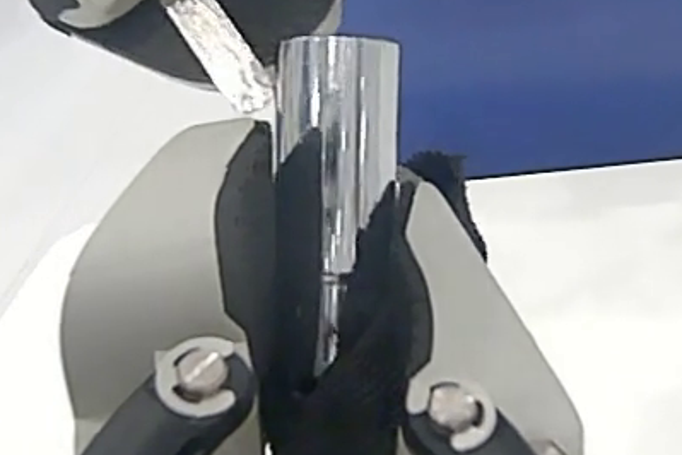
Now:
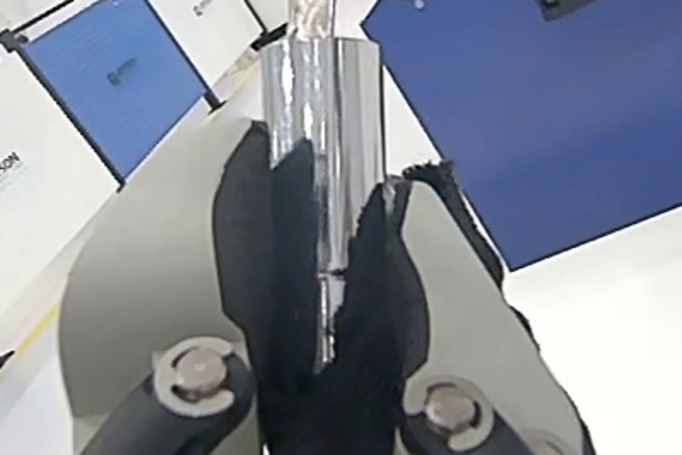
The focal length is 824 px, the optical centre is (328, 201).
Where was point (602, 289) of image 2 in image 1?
hidden
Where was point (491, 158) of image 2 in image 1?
hidden
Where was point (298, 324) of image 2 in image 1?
moved
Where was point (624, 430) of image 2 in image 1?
hidden
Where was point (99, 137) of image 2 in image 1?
out of view
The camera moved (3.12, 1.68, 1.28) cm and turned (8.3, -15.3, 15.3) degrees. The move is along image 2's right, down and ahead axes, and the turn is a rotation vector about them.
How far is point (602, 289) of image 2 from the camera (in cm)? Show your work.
In image 1: hidden, so can't triangulate
Depth by eye ≈ 55.6 cm
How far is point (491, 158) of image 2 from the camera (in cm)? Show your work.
In image 1: hidden, so can't triangulate
Depth by eye ≈ 67.9 cm
